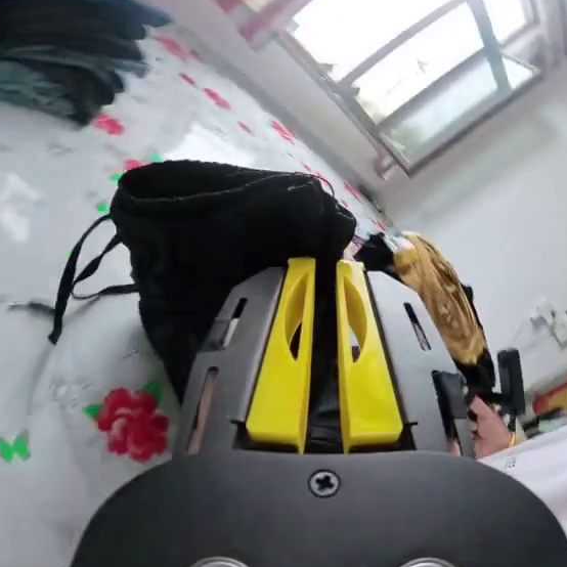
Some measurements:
- sensor-to-spot at [311, 160] distance: 172 cm.
- the spot at [311, 160] → the spot at [408, 143] length: 123 cm.
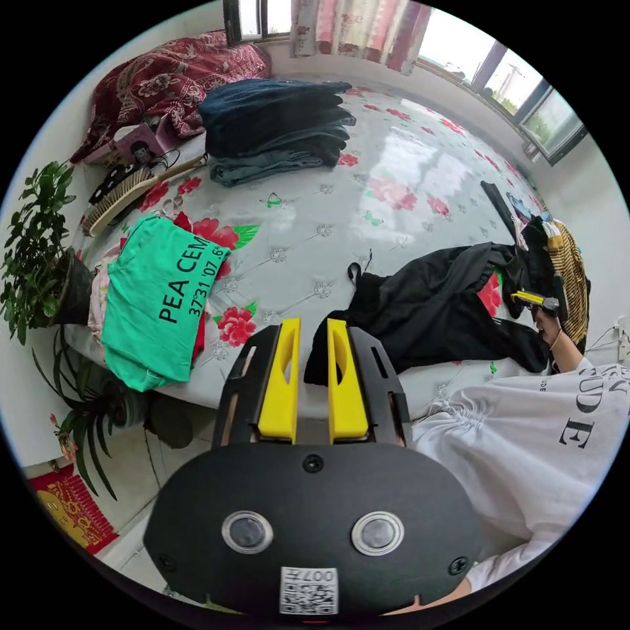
- sensor-to-spot at [384, 281] distance: 38 cm.
- the spot at [287, 262] → the spot at [451, 212] length: 58 cm.
